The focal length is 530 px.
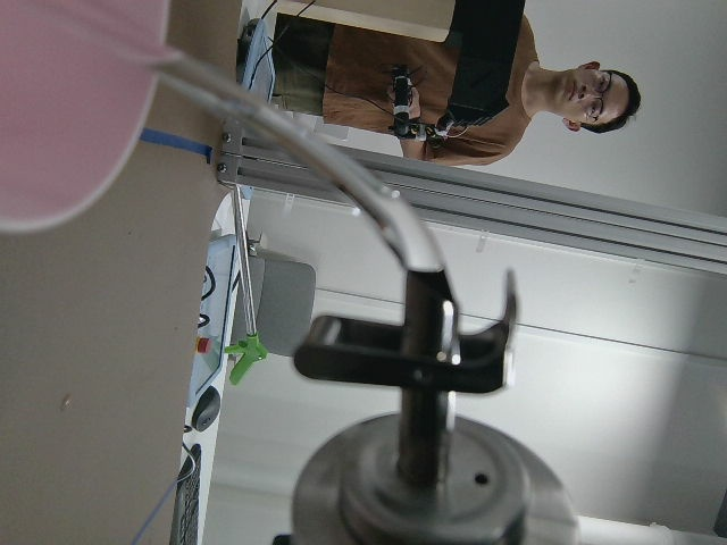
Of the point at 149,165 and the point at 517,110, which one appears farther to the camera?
the point at 517,110

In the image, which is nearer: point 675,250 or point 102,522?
point 102,522

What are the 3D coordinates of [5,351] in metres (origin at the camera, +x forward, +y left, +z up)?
(0.270, 0.185, -0.042)

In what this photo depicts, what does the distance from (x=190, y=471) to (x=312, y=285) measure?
55.05 inches

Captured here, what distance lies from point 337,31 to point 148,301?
3.994ft

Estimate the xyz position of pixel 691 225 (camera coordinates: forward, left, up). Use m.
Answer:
(0.573, -0.356, 0.050)

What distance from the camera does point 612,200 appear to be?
1.872 feet

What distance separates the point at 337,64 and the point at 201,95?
1117 millimetres

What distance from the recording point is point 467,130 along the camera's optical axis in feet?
5.508

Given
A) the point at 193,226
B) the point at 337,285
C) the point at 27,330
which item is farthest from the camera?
the point at 337,285

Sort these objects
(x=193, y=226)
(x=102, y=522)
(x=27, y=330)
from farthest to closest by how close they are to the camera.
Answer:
(x=193, y=226) → (x=102, y=522) → (x=27, y=330)

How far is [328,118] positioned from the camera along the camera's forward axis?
1.598m

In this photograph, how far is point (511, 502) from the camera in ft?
0.588

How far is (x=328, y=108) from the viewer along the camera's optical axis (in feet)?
5.098

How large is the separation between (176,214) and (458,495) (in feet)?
1.274

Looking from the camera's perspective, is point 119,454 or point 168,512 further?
point 168,512

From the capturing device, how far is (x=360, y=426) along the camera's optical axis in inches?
8.39

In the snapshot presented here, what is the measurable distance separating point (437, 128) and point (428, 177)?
0.718 metres

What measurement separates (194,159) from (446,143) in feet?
4.342

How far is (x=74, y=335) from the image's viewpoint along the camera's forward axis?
338mm

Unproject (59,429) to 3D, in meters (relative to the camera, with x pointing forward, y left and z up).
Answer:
(0.340, 0.198, -0.103)

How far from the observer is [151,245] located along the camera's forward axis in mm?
439

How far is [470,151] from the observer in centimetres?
171.4
